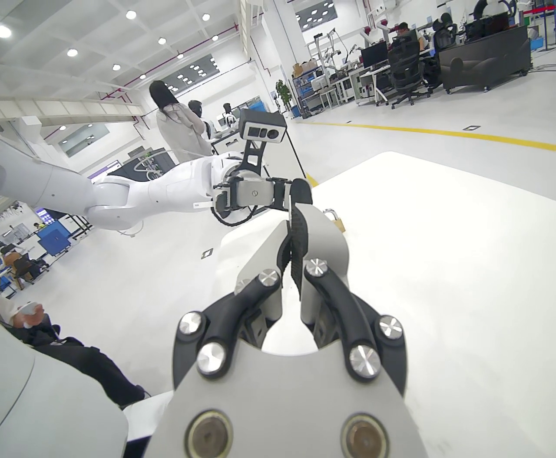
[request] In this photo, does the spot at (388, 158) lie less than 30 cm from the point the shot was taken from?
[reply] No
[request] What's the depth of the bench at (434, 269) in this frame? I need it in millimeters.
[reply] It's 274 mm away.
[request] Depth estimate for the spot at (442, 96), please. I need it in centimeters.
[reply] The camera is 322.7 cm from the spot at (442, 96).
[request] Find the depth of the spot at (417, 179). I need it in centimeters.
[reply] 46.1 cm, roughly.
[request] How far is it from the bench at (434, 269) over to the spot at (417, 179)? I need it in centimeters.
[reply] Close to 26.1 cm.
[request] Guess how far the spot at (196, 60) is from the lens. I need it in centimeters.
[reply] Estimated at 579.6 cm.
